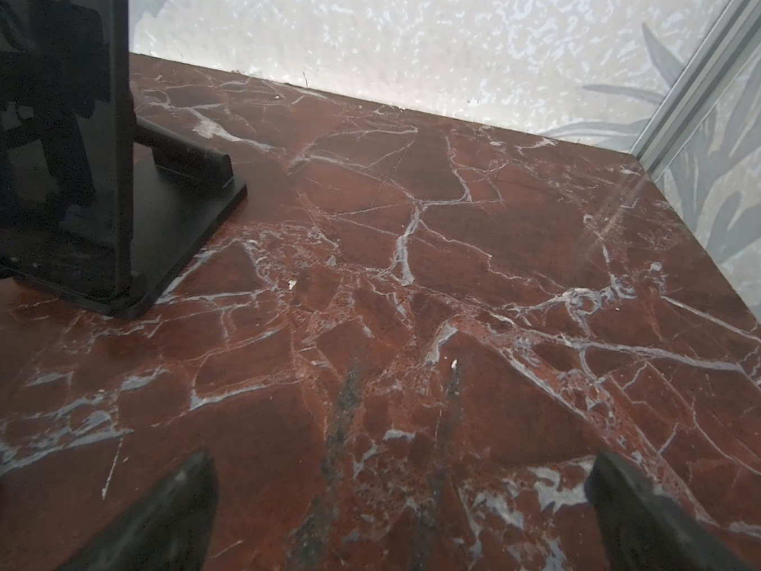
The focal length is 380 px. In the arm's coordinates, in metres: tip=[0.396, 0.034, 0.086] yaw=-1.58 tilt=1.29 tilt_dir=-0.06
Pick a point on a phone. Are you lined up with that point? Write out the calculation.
Phone: pixel (38, 105)
Where the gripper would land if it went straight down: (360, 545)
Offset right in the picture ≈ -0.139 m
Offset up in the picture ≈ 0.108 m
Picture right, in the arm's axes = (cos(yaw), sin(yaw)) = (cos(-1.58), sin(-1.58)) = (-0.009, -1.000)
Picture up, in the arm's axes = (-sin(yaw), cos(yaw)) = (1.000, -0.009)
Move = offset right × picture right + offset up × picture up = -0.139 × (-0.009, -1.000) + 0.108 × (1.000, -0.009) = (0.109, 0.138) m
Target = tip + move = (0.396, 0.034) + (0.109, 0.138) = (0.505, 0.172) m
Length of the move = √(0.109² + 0.138²) = 0.176 m
Lined up (within 0.02 m)? 0.176 ≥ 0.02, so no
